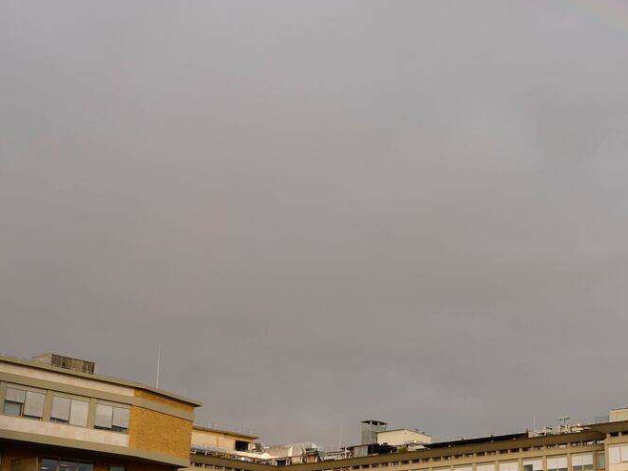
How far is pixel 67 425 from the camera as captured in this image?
179 ft

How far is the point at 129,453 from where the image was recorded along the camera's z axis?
56.0m

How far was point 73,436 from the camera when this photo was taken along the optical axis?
54633mm

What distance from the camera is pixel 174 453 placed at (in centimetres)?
5866

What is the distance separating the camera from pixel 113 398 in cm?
5675

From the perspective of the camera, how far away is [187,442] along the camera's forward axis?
5978cm

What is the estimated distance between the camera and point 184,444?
59515 millimetres

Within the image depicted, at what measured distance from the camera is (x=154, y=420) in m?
58.2
